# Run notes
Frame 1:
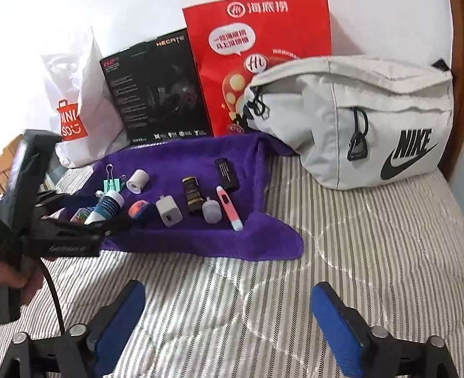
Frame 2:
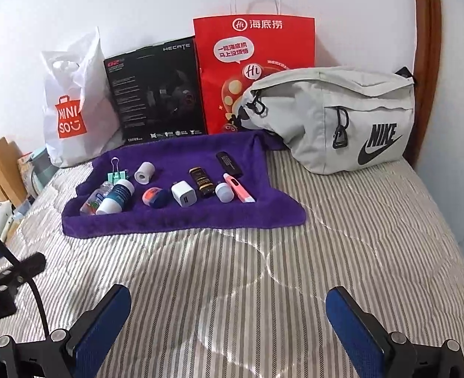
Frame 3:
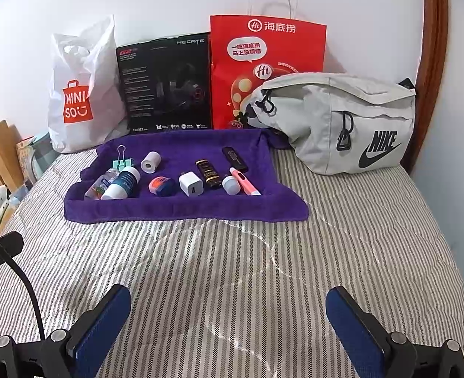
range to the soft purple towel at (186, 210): 30.5 centimeters
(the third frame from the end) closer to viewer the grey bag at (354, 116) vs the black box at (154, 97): the grey bag
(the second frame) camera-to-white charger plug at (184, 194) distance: 32.7 centimeters
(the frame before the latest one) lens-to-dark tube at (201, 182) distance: 36.6 centimeters
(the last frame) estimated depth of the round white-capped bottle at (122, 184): 32.8 centimeters
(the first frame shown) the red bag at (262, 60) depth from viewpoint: 32.4 centimeters
